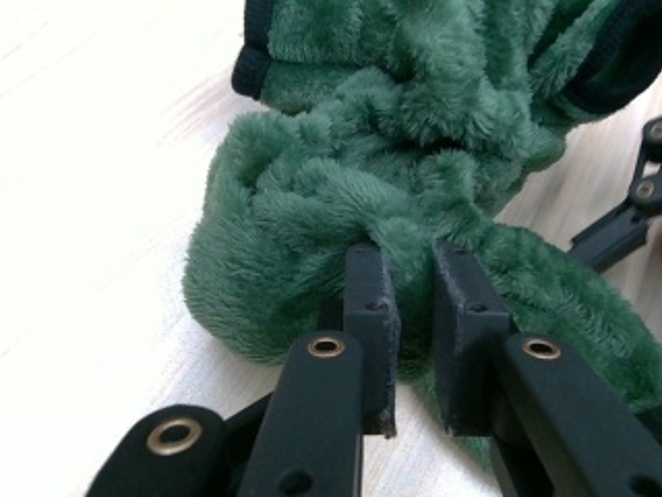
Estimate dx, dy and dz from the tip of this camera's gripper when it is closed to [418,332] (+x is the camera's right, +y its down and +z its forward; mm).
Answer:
(1, 13, -11)

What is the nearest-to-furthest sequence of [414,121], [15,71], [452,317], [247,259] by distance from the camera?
[452,317] → [247,259] → [414,121] → [15,71]

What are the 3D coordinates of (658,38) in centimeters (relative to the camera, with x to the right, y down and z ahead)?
(11.1, -7.1, 14.2)

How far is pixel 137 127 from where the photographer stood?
0.19m

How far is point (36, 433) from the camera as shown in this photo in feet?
0.45

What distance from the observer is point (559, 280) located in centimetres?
11.5

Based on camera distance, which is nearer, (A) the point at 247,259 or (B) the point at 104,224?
(A) the point at 247,259

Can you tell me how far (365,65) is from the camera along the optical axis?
145mm

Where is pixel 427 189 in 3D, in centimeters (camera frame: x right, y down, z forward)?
(2.6, -1.6, 11.9)

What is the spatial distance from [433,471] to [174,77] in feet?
0.64

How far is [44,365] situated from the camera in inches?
5.72

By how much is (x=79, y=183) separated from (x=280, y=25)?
0.10 meters

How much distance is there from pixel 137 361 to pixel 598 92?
6.98 inches

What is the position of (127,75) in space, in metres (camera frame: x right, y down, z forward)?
(-0.091, -0.078, 0.208)

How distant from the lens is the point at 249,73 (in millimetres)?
163

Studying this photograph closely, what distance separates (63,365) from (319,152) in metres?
0.10

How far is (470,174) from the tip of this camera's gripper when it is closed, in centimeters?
3.3

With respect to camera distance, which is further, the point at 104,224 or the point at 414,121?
the point at 104,224

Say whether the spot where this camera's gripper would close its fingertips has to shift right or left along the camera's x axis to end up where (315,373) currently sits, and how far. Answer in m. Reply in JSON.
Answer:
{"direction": "left", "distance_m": 0.021}

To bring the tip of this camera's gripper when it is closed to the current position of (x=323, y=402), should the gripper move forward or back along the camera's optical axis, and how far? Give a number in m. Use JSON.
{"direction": "back", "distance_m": 0.052}

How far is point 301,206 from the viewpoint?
10.4 cm

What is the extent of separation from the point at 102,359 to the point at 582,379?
0.460ft

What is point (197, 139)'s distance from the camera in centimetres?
19.5

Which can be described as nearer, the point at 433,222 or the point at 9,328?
the point at 433,222

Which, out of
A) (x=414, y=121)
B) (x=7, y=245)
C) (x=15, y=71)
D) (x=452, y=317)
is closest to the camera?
(x=452, y=317)

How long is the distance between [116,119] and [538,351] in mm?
190

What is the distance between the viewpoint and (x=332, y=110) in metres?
0.14
